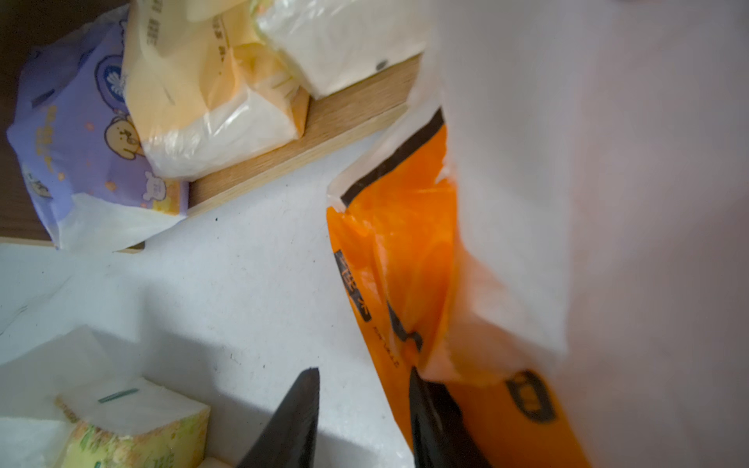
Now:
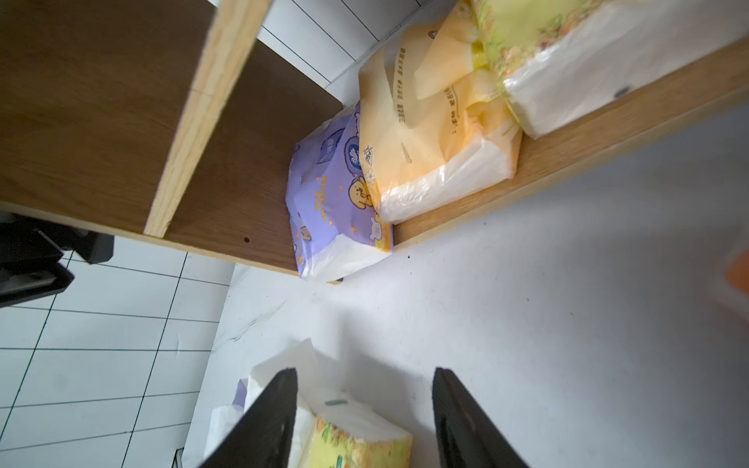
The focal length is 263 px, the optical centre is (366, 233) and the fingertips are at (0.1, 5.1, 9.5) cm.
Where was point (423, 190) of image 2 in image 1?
[194, 143]
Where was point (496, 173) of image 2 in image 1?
[279, 132]
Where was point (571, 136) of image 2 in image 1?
[347, 102]
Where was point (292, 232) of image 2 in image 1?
[26, 185]
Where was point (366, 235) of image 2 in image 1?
[136, 195]
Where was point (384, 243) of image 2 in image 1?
[168, 205]
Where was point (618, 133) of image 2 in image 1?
[378, 107]
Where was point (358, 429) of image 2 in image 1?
[131, 422]
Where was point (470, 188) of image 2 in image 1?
[256, 146]
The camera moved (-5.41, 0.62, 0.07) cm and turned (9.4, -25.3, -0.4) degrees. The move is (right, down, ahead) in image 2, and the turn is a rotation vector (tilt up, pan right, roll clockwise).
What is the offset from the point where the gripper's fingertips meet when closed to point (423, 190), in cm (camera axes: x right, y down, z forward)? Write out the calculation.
Same point in image 1: (194, 143)
Lens distortion: small
Corrected for the turn = (194, 143) rotated by (-9.4, 25.3, 0.4) degrees = (333, 199)
Disparity in x = 333 - 423 = -90 px
Pixels from centre = 333 - 366 = -33 px
Depth = (focal length × move right - pixels from centre × move ahead) / disparity = (263 × (-5.41) - (-33) × 0.07) / (-90) = (-1422.83 - (-2.31)) / (-90) = -1420.52 / (-90) = 15.8 cm
Right of the camera ≈ 3.4 cm
Down from the camera ≈ -2.4 cm
From the fingertips = (right, down, depth) - fingertips = (3.4, -2.4, 15.8) - (0.1, 5.1, 9.5) = (3.3, -7.5, 6.3) cm
Would the fingertips close on that exact spot? no
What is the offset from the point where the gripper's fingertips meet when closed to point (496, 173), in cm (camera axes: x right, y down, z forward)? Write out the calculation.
Same point in image 1: (279, 132)
Lens distortion: small
Corrected for the turn = (279, 132) rotated by (-9.4, 25.3, 0.4) degrees = (400, 182)
Disparity in x = 400 - 496 = -96 px
Pixels from centre = 400 - 366 = 34 px
Depth = (focal length × move right - pixels from centre × move ahead) / disparity = (263 × (-5.41) - 34 × 0.07) / (-96) = (-1422.83 - 2.38) / (-96) = -1425.21 / (-96) = 14.8 cm
Right of the camera ≈ 7.3 cm
Down from the camera ≈ -3.2 cm
From the fingertips = (right, down, depth) - fingertips = (7.3, -3.2, 14.8) - (0.1, 5.1, 9.5) = (7.2, -8.3, 5.3) cm
Would the fingertips close on that exact spot? no
